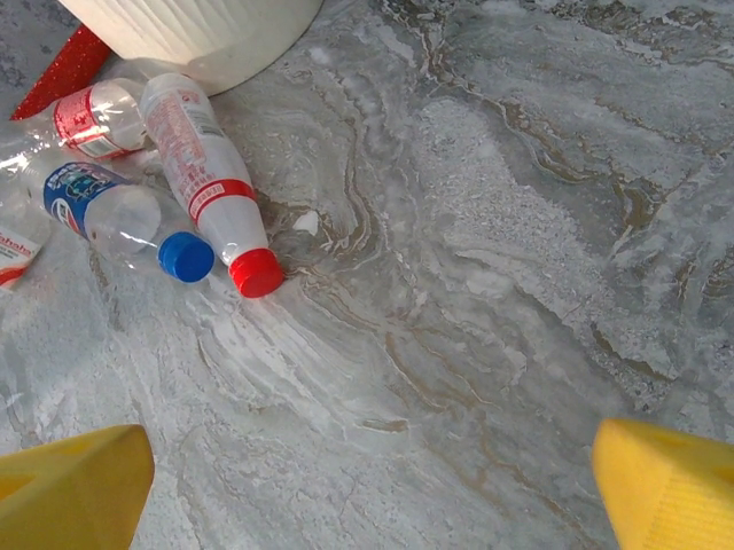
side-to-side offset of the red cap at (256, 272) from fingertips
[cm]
left 6.9 cm

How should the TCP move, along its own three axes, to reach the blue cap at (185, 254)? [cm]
left 11.6 cm, down 3.7 cm, forward 19.2 cm

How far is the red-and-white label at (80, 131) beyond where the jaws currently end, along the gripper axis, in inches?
approx. 13.6 in

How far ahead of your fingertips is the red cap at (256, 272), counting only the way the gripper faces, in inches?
approx. 7.0 in

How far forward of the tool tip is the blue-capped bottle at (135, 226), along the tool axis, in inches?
approx. 9.0 in

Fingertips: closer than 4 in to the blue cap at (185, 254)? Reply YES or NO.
NO

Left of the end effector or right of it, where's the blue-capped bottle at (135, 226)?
left

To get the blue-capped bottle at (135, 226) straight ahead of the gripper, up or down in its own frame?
down

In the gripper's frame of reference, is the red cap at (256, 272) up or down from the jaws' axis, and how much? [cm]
down 4.3 cm

